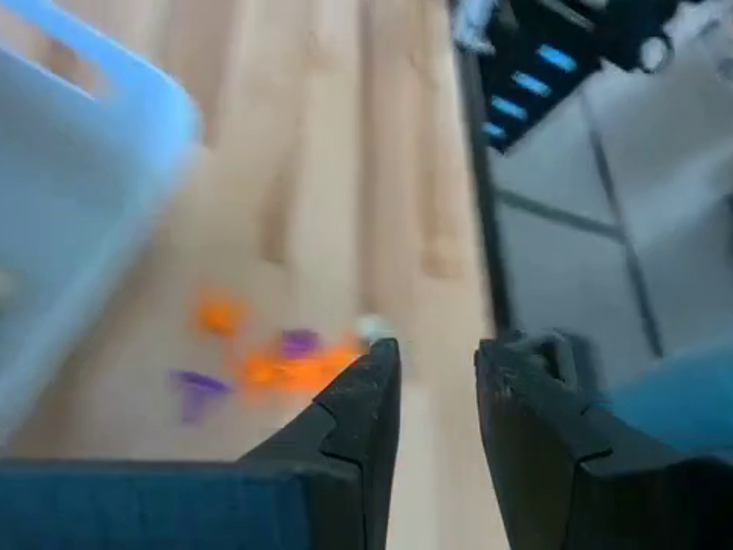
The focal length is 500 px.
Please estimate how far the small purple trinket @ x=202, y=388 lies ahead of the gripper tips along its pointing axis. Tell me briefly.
Approx. 9.3 centimeters.
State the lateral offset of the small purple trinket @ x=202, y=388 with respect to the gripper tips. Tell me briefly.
About 9.7 centimeters left, I think.
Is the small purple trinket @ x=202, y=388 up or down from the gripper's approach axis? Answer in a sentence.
Go down.
